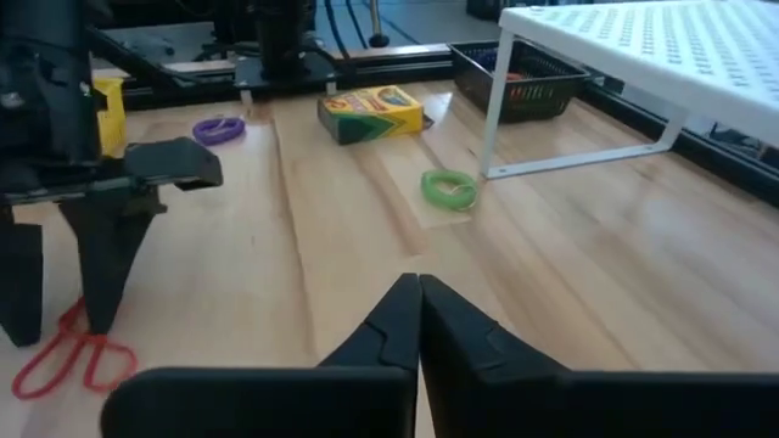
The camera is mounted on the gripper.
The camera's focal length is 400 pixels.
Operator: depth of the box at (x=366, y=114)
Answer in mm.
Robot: ~399 mm
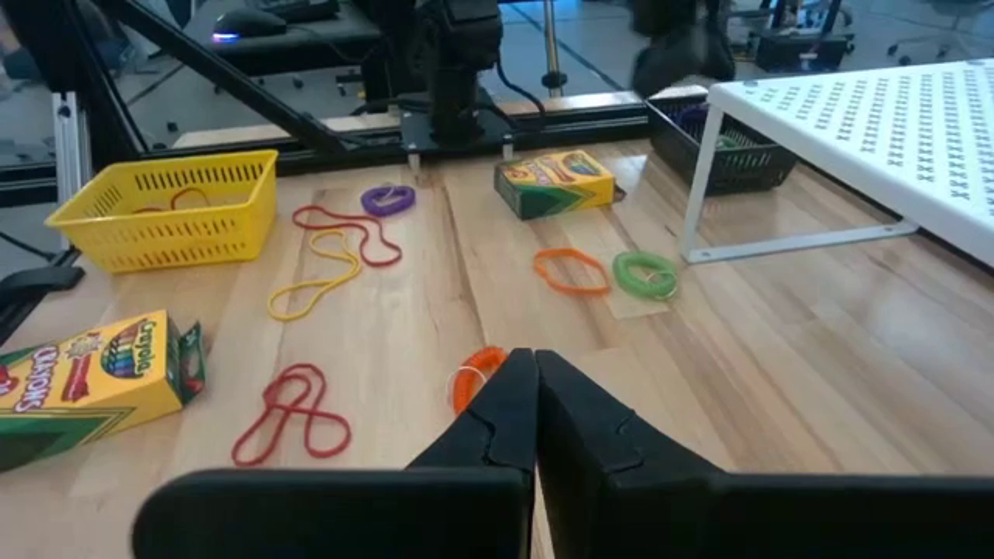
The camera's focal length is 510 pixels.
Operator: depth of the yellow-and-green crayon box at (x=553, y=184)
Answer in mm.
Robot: ~462 mm
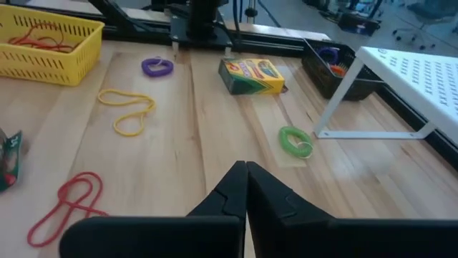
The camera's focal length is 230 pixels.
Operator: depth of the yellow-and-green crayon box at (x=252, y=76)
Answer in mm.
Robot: ~386 mm
